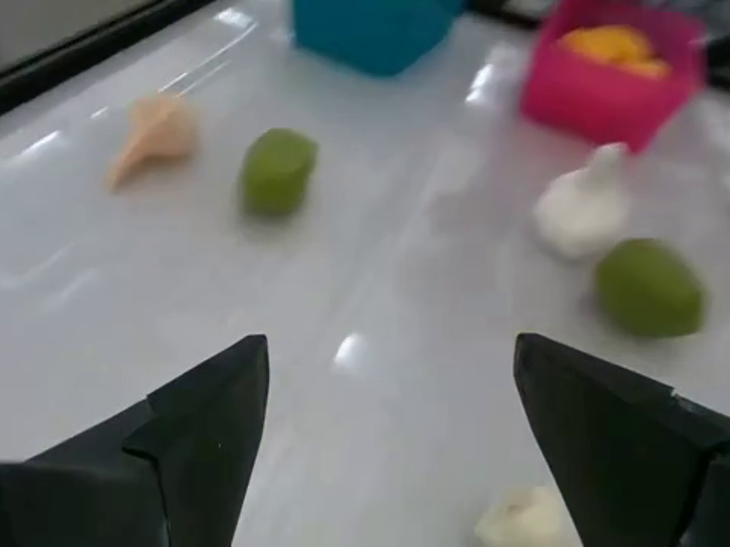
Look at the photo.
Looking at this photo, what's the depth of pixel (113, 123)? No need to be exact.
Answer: Roughly 34 cm.
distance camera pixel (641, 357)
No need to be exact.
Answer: Roughly 28 cm.
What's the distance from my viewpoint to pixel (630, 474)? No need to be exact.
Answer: Roughly 7 cm.
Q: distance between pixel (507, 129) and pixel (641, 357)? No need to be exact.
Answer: Roughly 22 cm.
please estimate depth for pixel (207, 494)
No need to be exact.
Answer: Roughly 7 cm.
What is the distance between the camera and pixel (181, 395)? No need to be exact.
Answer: Roughly 7 cm.
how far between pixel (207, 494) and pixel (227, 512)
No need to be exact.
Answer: Roughly 1 cm.
